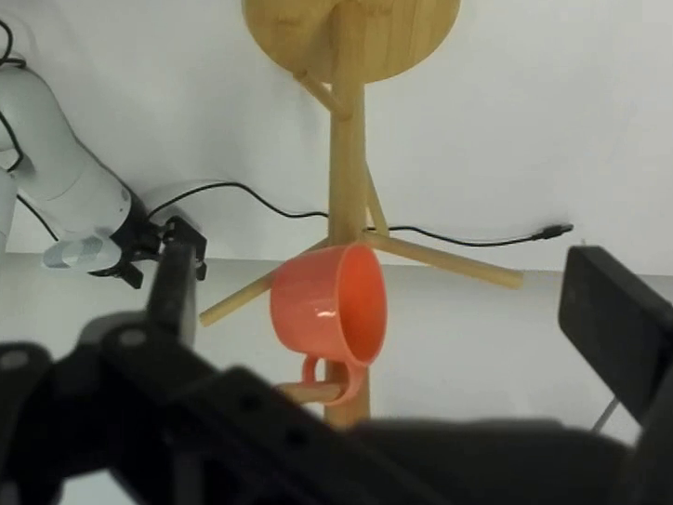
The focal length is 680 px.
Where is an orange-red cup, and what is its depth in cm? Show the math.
Location: (329, 284)
Opposite edges: (316, 251), (350, 398)
Apparent size = sqrt((350 - 316)**2 + (398 - 251)**2) = 151 px
True size ~ 7.1 cm
Depth = focal length * true size / apparent size = 680 * 7.1 / 151 = 32.0 cm
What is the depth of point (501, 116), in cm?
63.1
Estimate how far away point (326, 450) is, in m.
0.083
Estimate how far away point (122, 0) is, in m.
0.557
